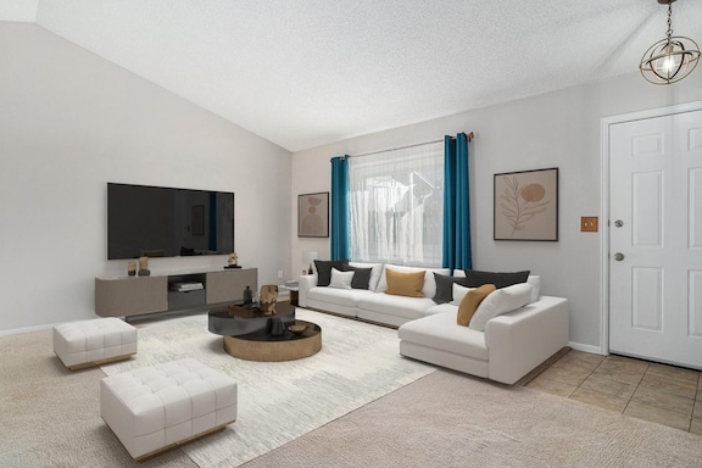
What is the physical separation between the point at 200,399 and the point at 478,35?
11.6 feet

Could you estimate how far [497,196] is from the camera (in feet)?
15.1

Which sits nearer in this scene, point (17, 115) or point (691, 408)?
point (691, 408)

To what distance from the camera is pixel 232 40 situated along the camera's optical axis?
423 centimetres

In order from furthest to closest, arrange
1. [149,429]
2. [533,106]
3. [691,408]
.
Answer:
[533,106] > [691,408] > [149,429]

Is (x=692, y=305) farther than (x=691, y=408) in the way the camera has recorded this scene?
Yes

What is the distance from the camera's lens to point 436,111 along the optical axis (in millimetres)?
5061

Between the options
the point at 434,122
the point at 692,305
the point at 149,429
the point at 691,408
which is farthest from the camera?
the point at 434,122

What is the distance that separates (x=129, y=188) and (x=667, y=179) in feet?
19.5

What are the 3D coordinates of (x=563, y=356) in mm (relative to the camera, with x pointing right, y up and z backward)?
(2050, -1181, -3871)

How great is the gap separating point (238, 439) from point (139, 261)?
3711 millimetres

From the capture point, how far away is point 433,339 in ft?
11.2

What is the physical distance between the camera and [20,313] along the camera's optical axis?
175 inches

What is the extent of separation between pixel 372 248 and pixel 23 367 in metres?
4.20

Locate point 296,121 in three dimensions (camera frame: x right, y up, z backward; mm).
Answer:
(-819, 1698, -5995)

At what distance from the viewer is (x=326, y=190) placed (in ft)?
21.9

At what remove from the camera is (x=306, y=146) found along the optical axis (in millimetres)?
6961

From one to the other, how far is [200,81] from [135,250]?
2.39m

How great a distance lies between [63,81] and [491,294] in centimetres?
532

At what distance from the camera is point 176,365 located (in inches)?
102

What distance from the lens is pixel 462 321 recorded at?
346cm

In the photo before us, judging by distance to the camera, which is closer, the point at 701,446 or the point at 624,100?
the point at 701,446

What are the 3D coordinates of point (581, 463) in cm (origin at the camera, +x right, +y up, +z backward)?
(119, -119, -208)
